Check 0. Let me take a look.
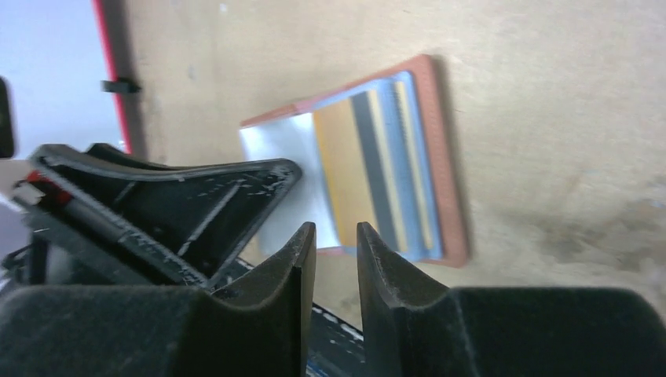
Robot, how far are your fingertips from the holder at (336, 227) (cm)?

8.2

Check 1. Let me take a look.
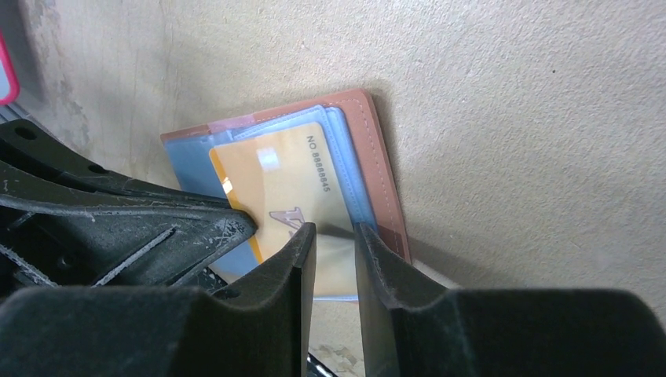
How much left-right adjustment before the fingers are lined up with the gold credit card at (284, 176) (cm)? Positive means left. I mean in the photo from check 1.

2.3

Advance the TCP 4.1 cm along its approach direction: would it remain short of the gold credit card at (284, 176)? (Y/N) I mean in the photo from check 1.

N

